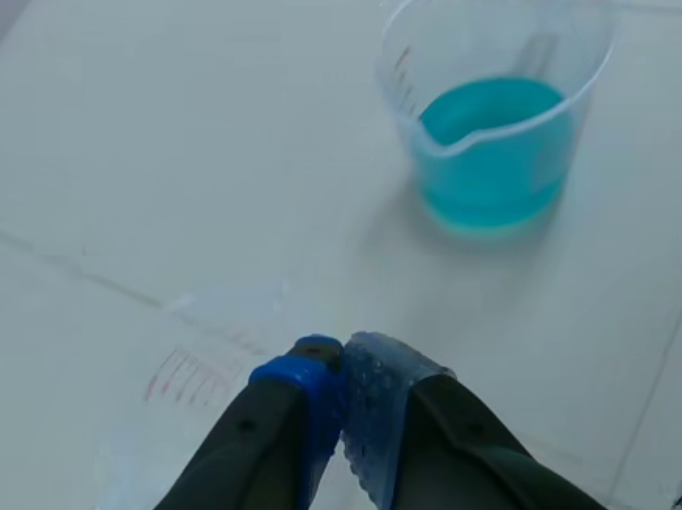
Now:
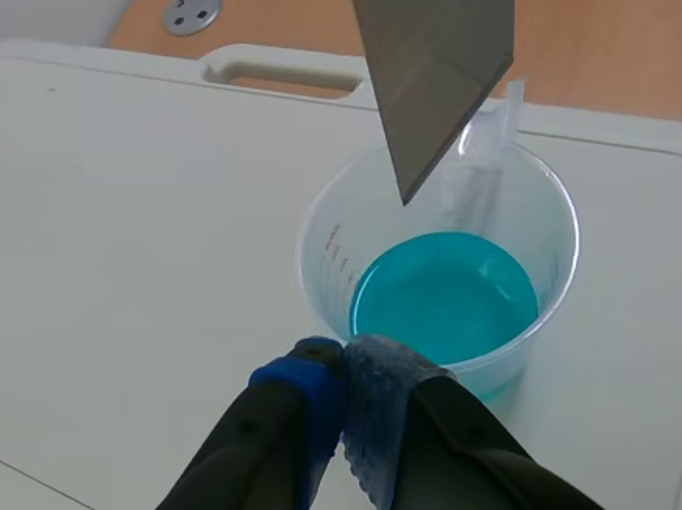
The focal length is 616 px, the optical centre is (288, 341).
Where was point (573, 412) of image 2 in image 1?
[604, 231]
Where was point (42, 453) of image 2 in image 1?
[130, 271]
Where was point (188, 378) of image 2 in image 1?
[261, 210]
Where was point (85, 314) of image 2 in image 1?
[172, 161]
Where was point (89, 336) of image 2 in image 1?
[175, 178]
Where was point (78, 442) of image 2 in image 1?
[162, 262]
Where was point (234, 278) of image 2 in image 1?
[307, 129]
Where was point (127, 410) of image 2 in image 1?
[206, 237]
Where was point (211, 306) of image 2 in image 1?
[285, 152]
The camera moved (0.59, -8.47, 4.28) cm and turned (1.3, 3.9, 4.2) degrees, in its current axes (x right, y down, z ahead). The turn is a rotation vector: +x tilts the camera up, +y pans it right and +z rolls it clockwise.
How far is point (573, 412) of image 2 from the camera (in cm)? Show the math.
In image 1: (604, 231)
Lens distortion: small
With the camera's turn undone = (604, 231) rotated by (-1.3, -3.9, -4.2) degrees = (544, 228)
Parallax in y = 228 - 412 = -184 px
Pixels from centre = 228 - 341 = -113 px
Depth = (focal length * move down - pixels from centre * move ahead) / parallax = (616 * (-8.47) - (-113) * 4.28) / (-184) = (-5217.52 - (-483.64)) / (-184) = -4733.88 / (-184) = 25.7 cm
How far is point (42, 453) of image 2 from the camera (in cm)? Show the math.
In image 1: (130, 271)
Lens distortion: small
With the camera's turn undone = (130, 271) rotated by (-1.3, -3.9, -4.2) degrees = (81, 297)
Parallax in y = 297 - 453 = -156 px
Pixels from centre = 297 - 341 = -44 px
Depth = (focal length * move down - pixels from centre * move ahead) / parallax = (616 * (-8.47) - (-44) * 4.28) / (-156) = (-5217.52 - (-188.32)) / (-156) = -5029.2 / (-156) = 32.2 cm
